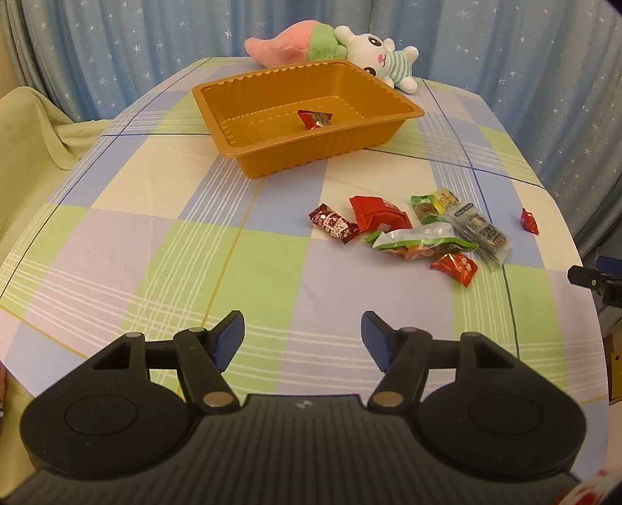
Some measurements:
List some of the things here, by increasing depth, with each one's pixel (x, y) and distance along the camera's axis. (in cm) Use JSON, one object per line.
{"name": "red snack packet", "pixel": [458, 266], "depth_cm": 24.9}
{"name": "clear plastic snack packet", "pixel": [435, 239], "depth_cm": 25.7}
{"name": "clear plastic snack packet", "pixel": [495, 247], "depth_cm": 26.1}
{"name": "red snack packet", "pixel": [372, 213], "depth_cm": 27.8}
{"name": "red snack packet", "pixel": [323, 216], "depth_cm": 28.7}
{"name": "red snack packet", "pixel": [528, 222], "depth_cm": 29.7}
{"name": "red snack packet", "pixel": [311, 120], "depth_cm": 37.1}
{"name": "orange plastic basket", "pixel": [251, 118], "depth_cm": 42.5}
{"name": "pink and green plush", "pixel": [304, 41], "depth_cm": 46.0}
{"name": "white plush toy", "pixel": [380, 59], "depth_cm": 48.0}

